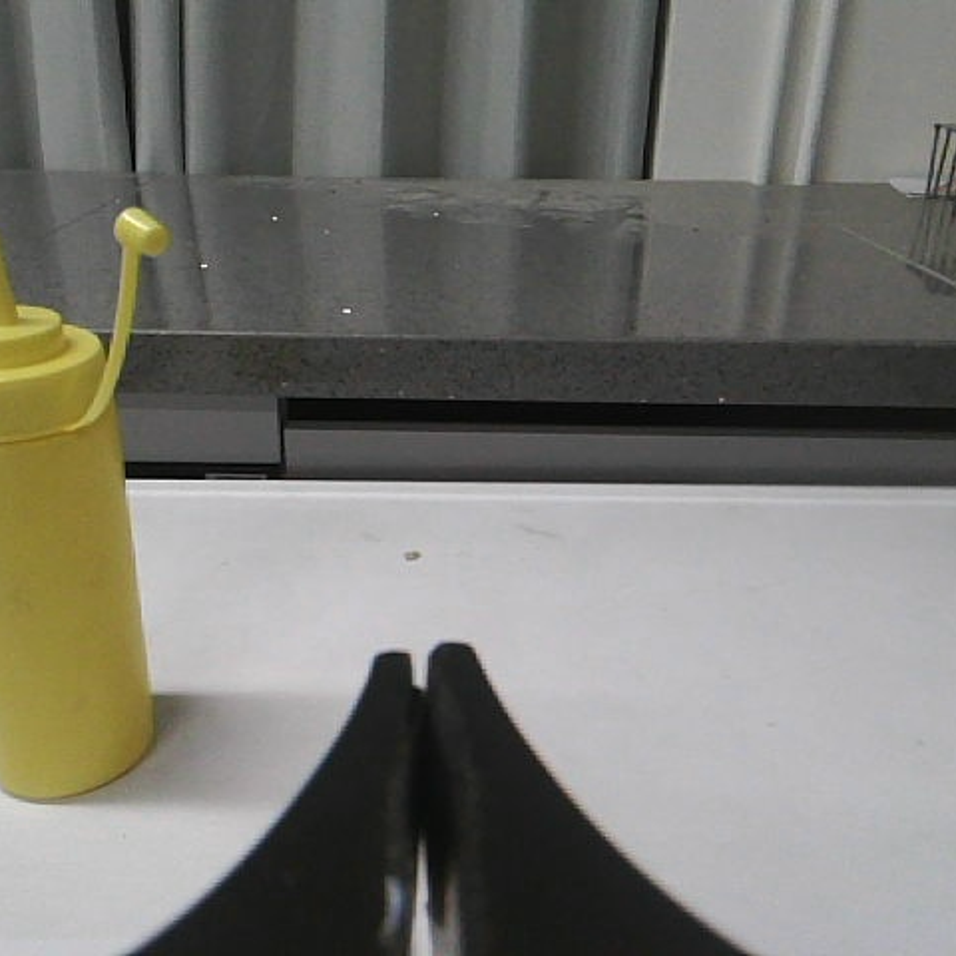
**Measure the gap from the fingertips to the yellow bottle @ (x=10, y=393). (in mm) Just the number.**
228

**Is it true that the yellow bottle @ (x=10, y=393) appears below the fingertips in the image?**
no

